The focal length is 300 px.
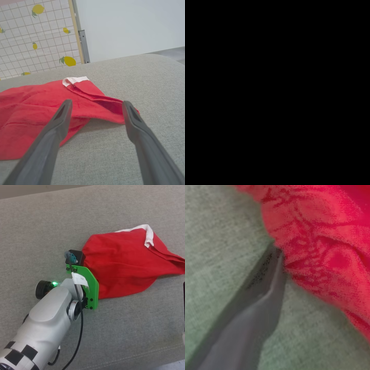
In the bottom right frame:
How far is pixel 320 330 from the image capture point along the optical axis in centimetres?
9.9

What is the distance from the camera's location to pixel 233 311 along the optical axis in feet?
0.254

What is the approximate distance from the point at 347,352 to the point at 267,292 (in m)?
0.038

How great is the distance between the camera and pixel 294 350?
98 mm

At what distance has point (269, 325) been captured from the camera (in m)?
0.084

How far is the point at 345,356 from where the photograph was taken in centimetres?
10.0

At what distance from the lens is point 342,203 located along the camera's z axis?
0.299ft

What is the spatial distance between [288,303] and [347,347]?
0.082 ft

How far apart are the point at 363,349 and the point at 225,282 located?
51 mm

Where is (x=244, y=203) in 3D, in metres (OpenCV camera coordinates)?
(-0.010, -0.024, 0.094)

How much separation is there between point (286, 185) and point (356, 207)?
0.026 metres

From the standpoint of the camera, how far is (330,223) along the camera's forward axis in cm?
8.9

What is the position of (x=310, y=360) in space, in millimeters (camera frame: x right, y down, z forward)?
(11, 26, 99)

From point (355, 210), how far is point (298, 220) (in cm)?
2.0

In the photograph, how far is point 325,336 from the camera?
99mm

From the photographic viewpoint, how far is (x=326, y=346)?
9.9cm

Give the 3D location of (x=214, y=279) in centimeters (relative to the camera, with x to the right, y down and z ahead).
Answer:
(-1.8, 0.0, 9.4)
